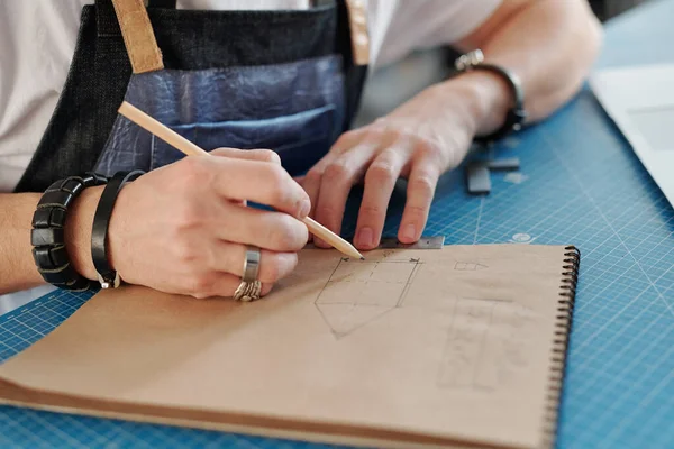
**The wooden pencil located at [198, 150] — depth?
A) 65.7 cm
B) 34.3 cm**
A

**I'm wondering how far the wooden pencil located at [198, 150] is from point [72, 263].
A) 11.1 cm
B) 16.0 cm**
A

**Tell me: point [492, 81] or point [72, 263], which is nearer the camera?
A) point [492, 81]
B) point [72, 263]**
B

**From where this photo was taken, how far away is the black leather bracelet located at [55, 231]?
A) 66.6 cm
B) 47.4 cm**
A

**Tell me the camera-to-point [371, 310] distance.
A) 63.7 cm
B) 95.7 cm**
A

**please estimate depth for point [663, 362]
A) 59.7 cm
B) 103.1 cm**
A

